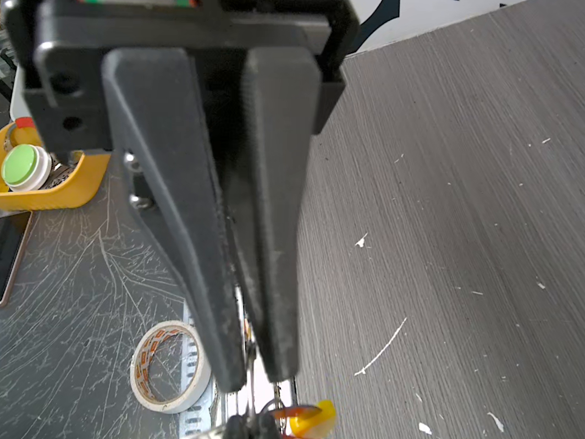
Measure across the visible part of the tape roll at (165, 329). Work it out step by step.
Real size: about 9.5 cm
Edges: (151, 328), (183, 410)
Apparent size = sqrt((183 - 151)^2 + (410 - 328)^2) = 88 px
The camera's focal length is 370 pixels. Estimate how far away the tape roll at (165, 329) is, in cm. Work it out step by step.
Depth = focal length * real size / apparent size = 370 * 9.5 / 88 = 39.9 cm
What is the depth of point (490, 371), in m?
0.35
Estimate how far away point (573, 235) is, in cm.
38.2
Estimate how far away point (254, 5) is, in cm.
10.9
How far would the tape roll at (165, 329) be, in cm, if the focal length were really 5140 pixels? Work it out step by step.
Depth = focal length * real size / apparent size = 5140 * 9.5 / 88 = 554.9 cm
